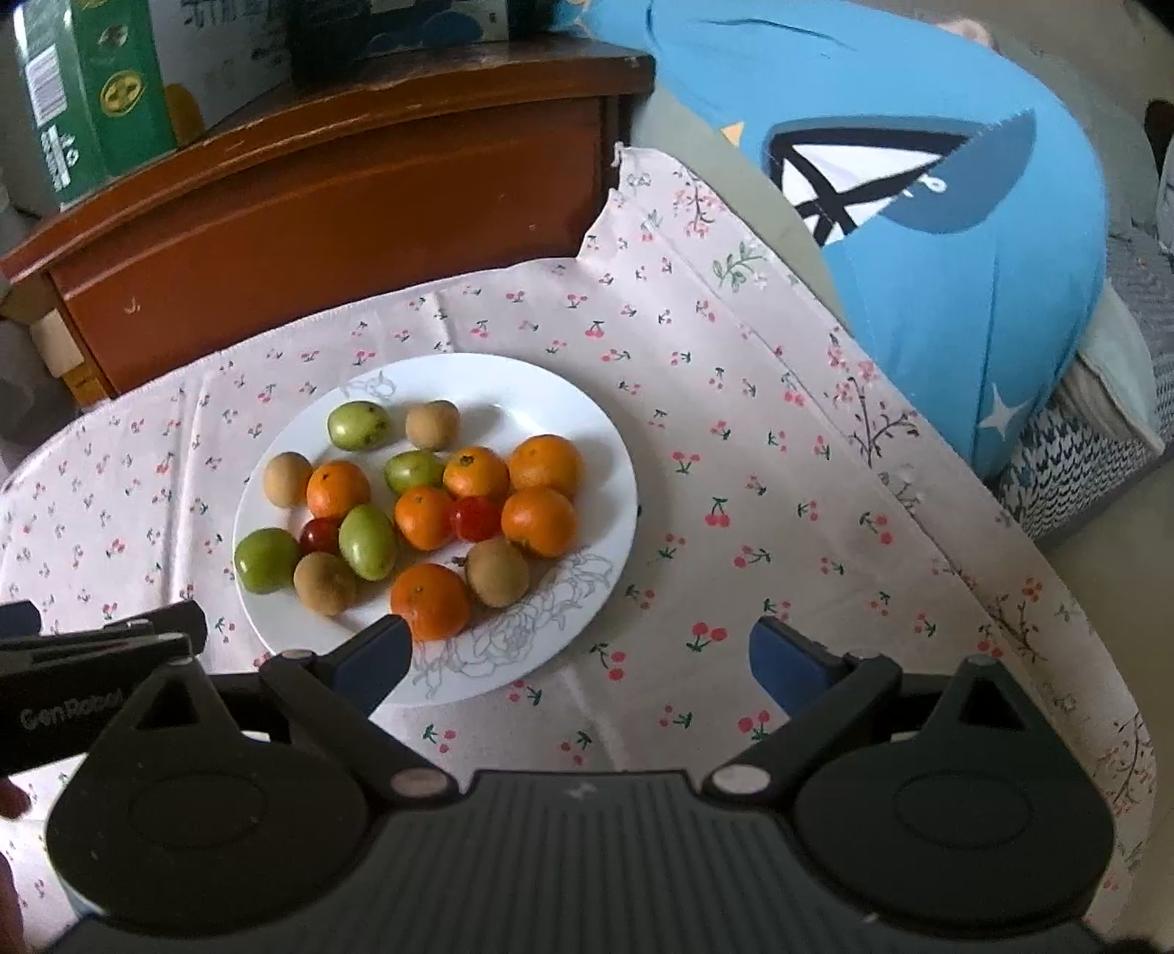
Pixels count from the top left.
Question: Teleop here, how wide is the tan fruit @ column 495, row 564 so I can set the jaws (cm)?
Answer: Around 2.6 centimeters

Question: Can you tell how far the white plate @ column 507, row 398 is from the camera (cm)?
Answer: Around 30.2 centimeters

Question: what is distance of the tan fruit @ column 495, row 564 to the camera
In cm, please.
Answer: Around 21.8 centimeters

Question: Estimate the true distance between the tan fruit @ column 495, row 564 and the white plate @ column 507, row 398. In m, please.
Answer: Around 0.117 meters

